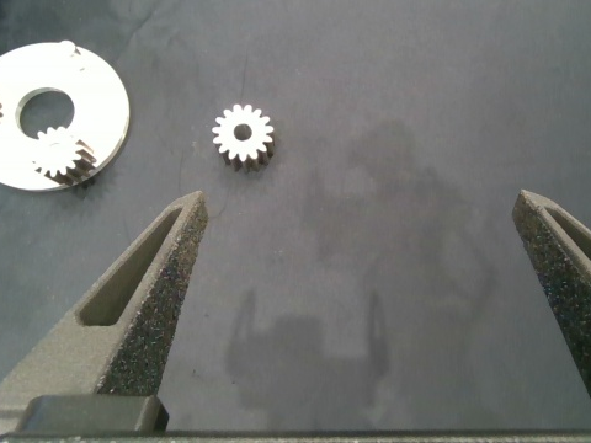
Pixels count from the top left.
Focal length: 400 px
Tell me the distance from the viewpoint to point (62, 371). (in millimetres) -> Somewhere near 71 mm.
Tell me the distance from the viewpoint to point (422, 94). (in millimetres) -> Somewhere near 379 mm.
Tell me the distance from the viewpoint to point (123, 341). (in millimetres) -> Somewhere near 77 mm.
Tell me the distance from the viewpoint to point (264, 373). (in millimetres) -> Somewhere near 325 mm.
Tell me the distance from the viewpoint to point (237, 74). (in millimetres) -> Somewhere near 382 mm.
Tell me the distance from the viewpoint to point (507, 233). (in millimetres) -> Somewhere near 351 mm.
